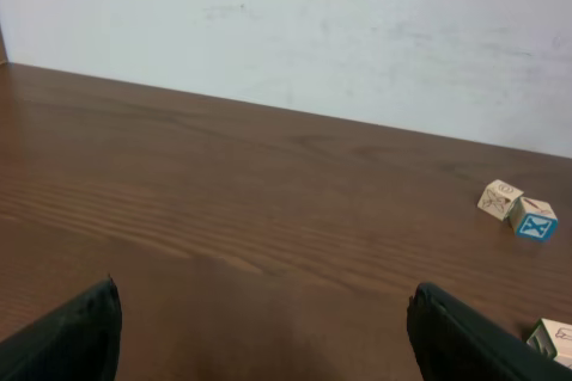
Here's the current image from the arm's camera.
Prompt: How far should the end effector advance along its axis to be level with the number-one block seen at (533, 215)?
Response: Roughly 10.2 in

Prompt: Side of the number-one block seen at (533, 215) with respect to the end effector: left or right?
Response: Right

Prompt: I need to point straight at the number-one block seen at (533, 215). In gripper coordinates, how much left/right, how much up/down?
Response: 10.7 in to the right / 5.7 in down

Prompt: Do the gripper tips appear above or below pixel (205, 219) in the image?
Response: Below

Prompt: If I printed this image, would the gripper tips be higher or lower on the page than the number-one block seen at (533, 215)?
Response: Lower

